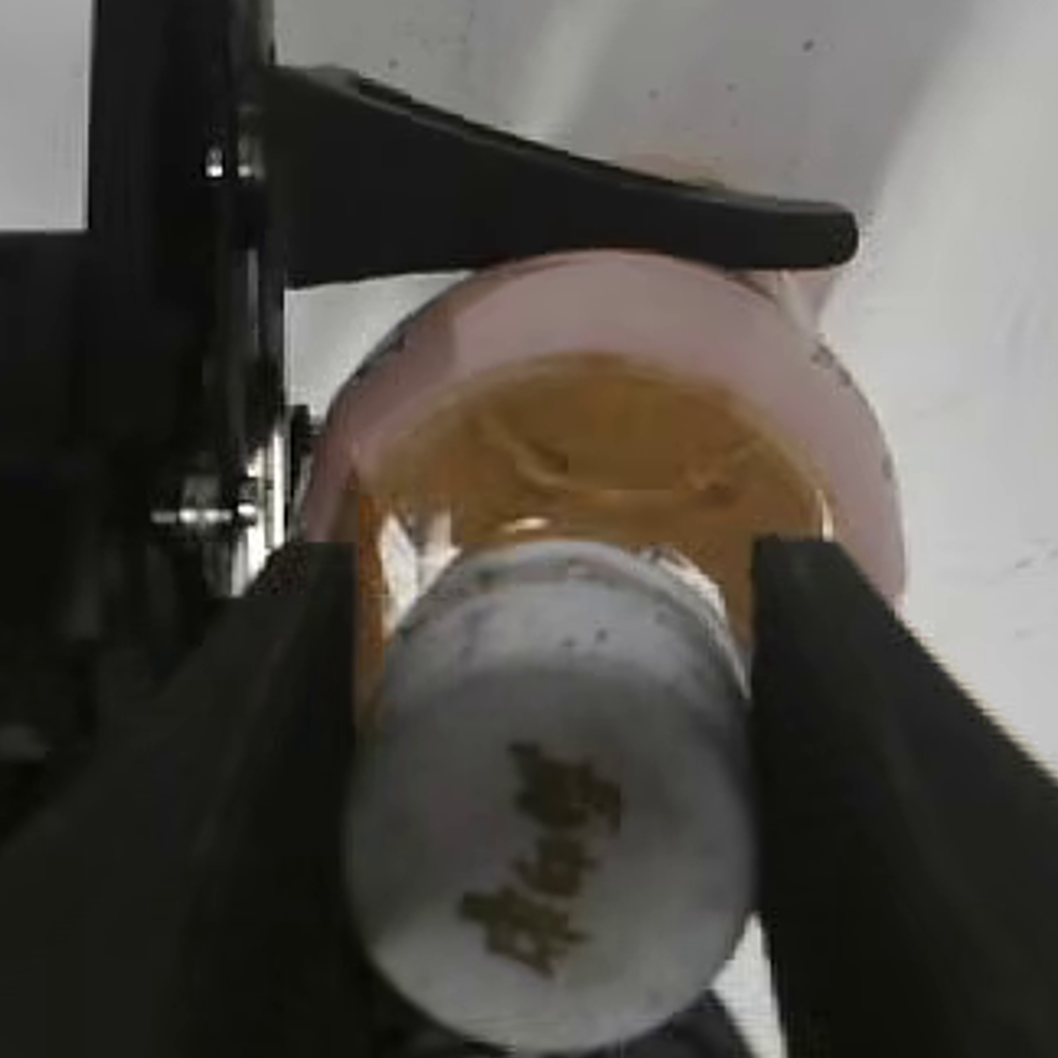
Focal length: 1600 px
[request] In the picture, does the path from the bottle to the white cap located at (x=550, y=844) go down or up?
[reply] down
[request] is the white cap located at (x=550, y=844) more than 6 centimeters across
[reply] no
